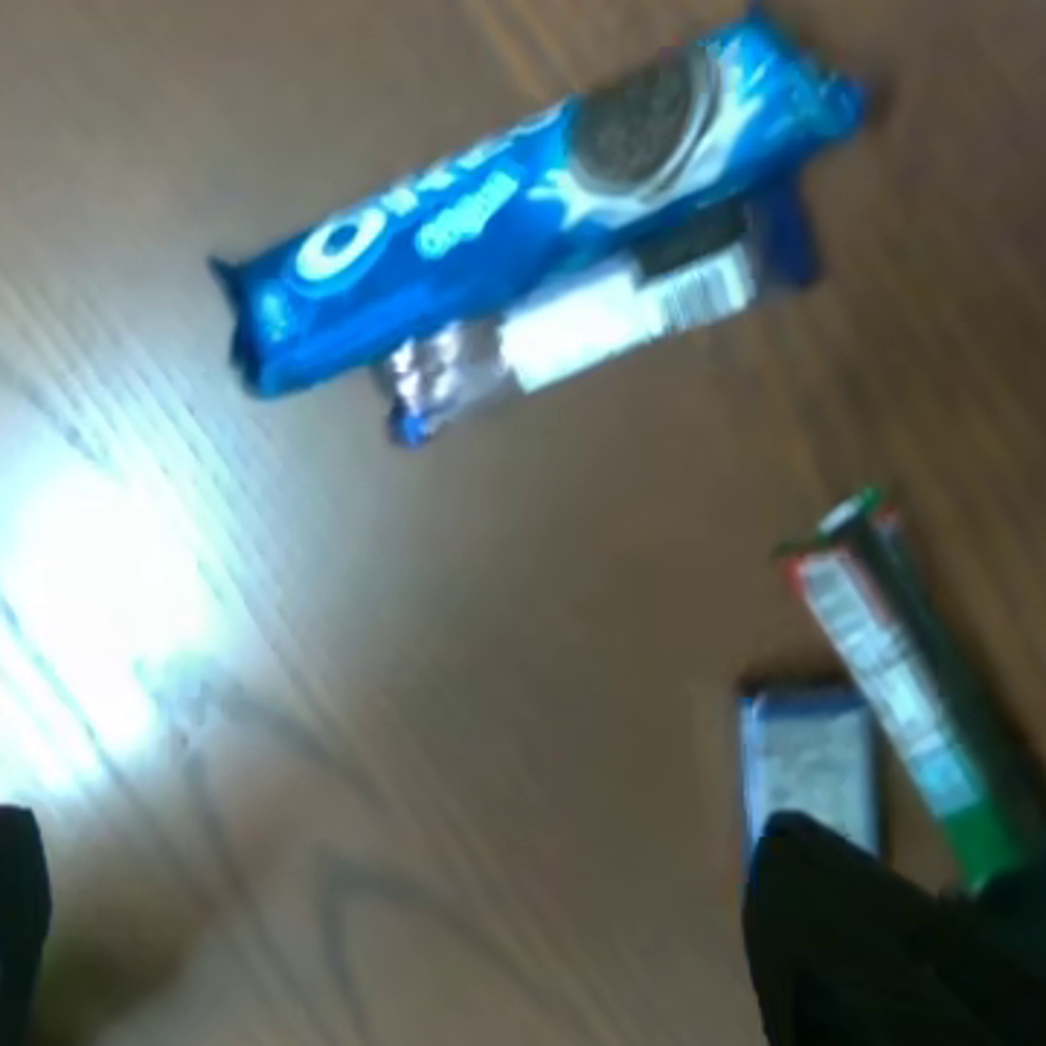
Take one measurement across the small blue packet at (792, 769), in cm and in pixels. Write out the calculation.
Actual size ≈ 4.2 cm
Edges: (742, 769), (876, 769)
Size in pixels = 876 − 742 = 134 px
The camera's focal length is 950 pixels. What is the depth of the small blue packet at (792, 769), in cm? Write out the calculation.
Distance from the camera = focal length × actual size ÷ size in pixels = 950 × 4.2 ÷ 134 = 29.8 cm
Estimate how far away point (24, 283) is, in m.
0.323
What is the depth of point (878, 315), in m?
0.294
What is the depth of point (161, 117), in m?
0.307
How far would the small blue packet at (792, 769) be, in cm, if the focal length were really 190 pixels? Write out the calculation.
Distance from the camera = focal length × actual size ÷ size in pixels = 190 × 4.2 ÷ 134 = 6.0 cm
